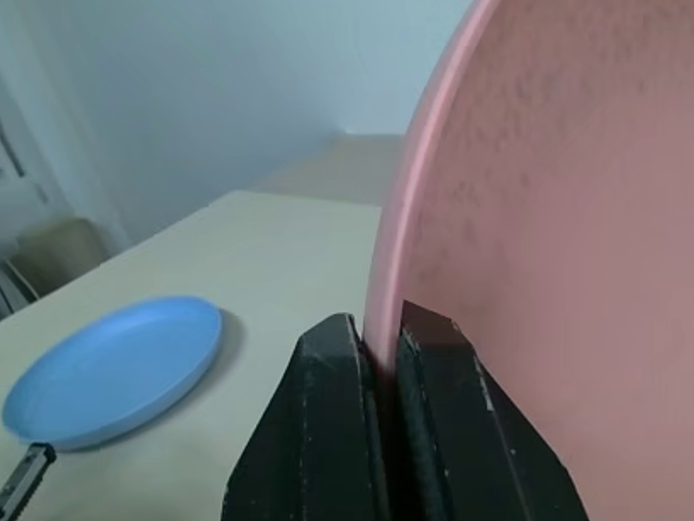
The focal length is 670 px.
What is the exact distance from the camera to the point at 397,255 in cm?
8.1

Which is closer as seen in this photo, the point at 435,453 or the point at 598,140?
the point at 435,453

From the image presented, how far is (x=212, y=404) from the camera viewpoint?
0.474 metres

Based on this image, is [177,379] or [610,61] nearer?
[610,61]

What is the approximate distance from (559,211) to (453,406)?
0.223ft

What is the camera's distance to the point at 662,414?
139mm

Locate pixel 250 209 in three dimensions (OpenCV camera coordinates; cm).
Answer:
(-12.3, -6.4, 84.7)

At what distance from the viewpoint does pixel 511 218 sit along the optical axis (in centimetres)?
11.9

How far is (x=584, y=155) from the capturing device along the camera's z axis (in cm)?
13.0

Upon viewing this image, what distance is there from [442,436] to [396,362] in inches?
0.60

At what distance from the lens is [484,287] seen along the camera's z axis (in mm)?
115

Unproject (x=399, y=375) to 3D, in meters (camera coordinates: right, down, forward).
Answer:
(0.006, 0.013, 0.078)

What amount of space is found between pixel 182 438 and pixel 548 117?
38.8 cm

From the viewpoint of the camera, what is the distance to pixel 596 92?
5.14 inches

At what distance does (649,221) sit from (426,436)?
0.094m

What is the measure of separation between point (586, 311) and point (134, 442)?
403 millimetres

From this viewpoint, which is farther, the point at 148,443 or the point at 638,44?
the point at 148,443

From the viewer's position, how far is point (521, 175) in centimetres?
12.0

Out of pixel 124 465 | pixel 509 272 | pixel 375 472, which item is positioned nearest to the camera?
pixel 375 472

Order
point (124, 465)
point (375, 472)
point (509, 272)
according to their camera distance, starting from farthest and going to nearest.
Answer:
point (124, 465)
point (509, 272)
point (375, 472)

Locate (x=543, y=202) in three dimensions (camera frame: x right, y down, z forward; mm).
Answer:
(36, -10, 124)

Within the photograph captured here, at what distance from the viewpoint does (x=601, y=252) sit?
13.2 cm

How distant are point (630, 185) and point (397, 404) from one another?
0.278 feet
